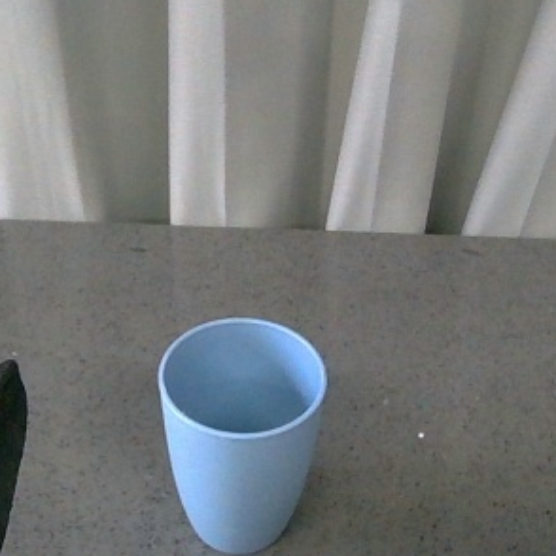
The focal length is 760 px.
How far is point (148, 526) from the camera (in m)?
0.41
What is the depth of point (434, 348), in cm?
53.1
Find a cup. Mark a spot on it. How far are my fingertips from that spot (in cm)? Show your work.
Where the fingertips would meet: at (328, 389), depth: about 10.2 cm
Cup: at (239, 379), depth: about 40.4 cm
Forward = object depth - fingertip depth = 40.4 - 10.2 = 30.2 cm
Right of the fingertips: about -2.1 cm
Down from the fingertips: about 5.8 cm
Distance = sqrt(forward^2 + right^2 + down^2) = sqrt(30.2^2 + (-2.1)^2 + 5.8^2) = 30.8 cm
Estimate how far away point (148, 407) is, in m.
0.48
